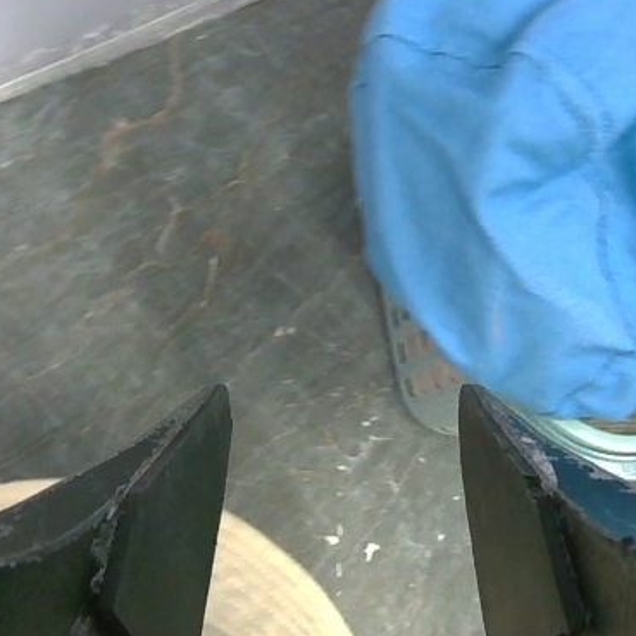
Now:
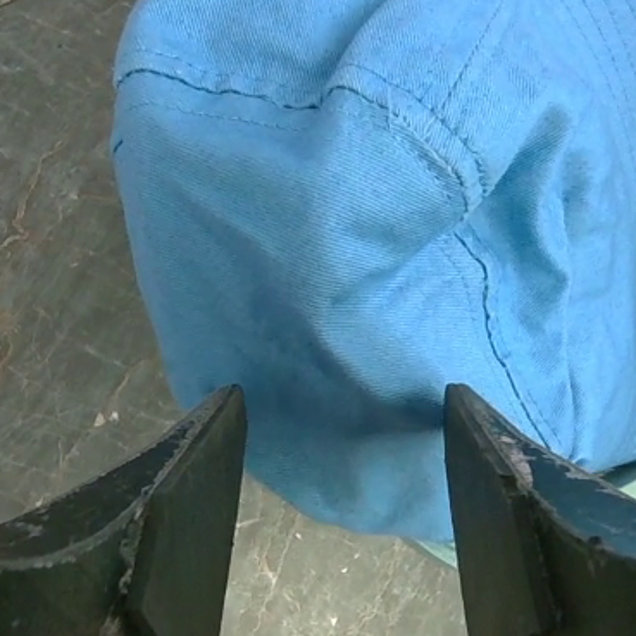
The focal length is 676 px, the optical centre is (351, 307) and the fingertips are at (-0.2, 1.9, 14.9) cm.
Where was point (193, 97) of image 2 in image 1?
[417, 55]
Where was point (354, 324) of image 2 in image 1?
[505, 216]
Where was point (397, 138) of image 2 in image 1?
[550, 89]
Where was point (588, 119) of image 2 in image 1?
out of view
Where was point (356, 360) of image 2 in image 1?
[501, 241]
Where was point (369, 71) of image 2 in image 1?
[538, 44]
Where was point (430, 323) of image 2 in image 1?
[558, 233]
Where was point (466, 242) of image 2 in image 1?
[592, 181]
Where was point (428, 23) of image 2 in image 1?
[584, 16]
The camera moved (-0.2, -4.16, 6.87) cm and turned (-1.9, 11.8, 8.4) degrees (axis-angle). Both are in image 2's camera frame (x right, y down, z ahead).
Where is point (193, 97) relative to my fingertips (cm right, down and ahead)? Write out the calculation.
Same point in image 1: (417, 55)
Lens distortion: small
Corrected for the turn = (417, 55) rotated by (1.9, -11.8, -8.4) degrees = (238, 31)
Parallax in y = 31 − 97 = -66 px
Pixels from centre = 31 − 307 = -276 px
Depth = (focal length × move down − pixels from centre × move ahead) ÷ parallax = (676 × (-4.16) − (-276) × 6.87) ÷ (-66) = (-2812.16 − (-1896.12)) ÷ (-66) = -916.04 ÷ (-66) = 13.9 cm
Right of the camera = (x − centre x) × depth ÷ focal length = (193 − 351) × 13.9 ÷ 676 = -3.2 cm
Down from the camera = (y − centre y) × depth ÷ focal length = (97 − 307) × 13.9 ÷ 676 = -4.3 cm
From the fingertips = (right, down, depth) − fingertips = (-3.2, -4.3, 13.9) − (-0.2, 1.9, 14.9) = (-3.0, -6.2, -1.0) cm
Would the fingertips close on that exact spot? no
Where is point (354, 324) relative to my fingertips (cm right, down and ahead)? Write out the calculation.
Same point in image 1: (505, 216)
Lens distortion: small
Corrected for the turn = (505, 216) rotated by (1.9, -11.8, -8.4) degrees = (348, 184)
Parallax in y = 184 − 324 = -140 px
Pixels from centre = 184 − 307 = -123 px
Depth = (focal length × move down − pixels from centre × move ahead) ÷ parallax = (676 × (-4.16) − (-123) × 6.87) ÷ (-140) = (-2812.16 − (-845.01)) ÷ (-140) = -1967.15 ÷ (-140) = 14.1 cm
Right of the camera = (x − centre x) × depth ÷ focal length = (354 − 351) × 14.1 ÷ 676 = 0.1 cm
Down from the camera = (y − centre y) × depth ÷ focal length = (324 − 307) × 14.1 ÷ 676 = 0.4 cm
From the fingertips = (right, down, depth) − fingertips = (0.1, 0.4, 14.1) − (-0.2, 1.9, 14.9) = (0.3, -1.5, -0.8) cm
Would the fingertips close on that exact spot? maybe
